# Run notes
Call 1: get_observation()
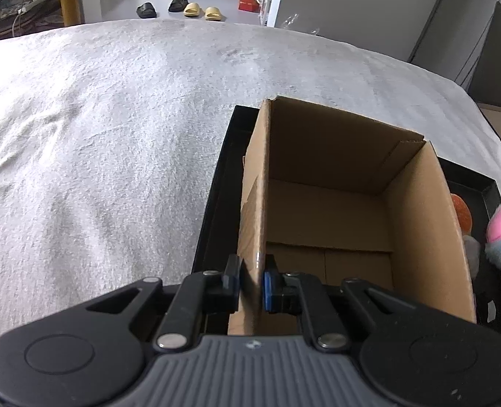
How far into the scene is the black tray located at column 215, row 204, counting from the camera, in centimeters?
21.9 cm.
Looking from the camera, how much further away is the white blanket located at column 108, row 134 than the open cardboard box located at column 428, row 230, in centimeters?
10.2 cm.
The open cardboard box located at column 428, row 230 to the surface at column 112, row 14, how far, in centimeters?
220.2 cm.
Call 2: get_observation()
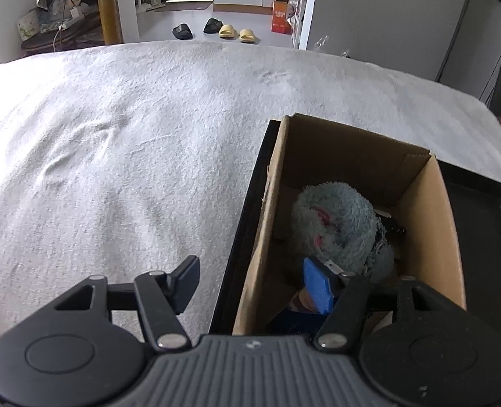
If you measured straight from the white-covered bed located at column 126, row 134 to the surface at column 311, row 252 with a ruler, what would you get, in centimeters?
30.0 cm.
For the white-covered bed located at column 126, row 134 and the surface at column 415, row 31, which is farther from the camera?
The surface at column 415, row 31.
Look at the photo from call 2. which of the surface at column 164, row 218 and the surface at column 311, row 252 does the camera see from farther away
The surface at column 164, row 218.
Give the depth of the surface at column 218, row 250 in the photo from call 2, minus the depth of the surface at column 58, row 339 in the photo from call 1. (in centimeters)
19.3 cm.
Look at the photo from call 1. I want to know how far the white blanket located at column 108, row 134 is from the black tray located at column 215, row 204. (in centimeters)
16.5 cm.
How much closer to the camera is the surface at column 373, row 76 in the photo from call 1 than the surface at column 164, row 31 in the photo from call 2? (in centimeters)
125.9 cm.
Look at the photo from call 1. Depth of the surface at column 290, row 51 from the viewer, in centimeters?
44.4 cm.
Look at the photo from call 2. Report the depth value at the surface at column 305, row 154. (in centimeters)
24.2 cm.
